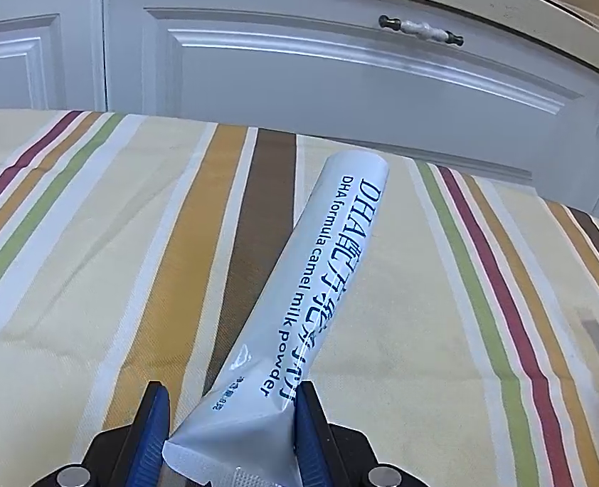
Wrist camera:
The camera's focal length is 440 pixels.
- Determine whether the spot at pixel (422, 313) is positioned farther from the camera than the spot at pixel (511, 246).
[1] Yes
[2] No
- 2
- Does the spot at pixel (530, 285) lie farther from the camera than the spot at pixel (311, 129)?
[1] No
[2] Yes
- 1
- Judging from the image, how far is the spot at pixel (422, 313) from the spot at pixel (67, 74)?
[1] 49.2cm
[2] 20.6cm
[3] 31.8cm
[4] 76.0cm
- 1
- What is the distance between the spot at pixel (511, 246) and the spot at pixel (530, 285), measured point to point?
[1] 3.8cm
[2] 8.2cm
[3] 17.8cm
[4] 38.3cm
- 1
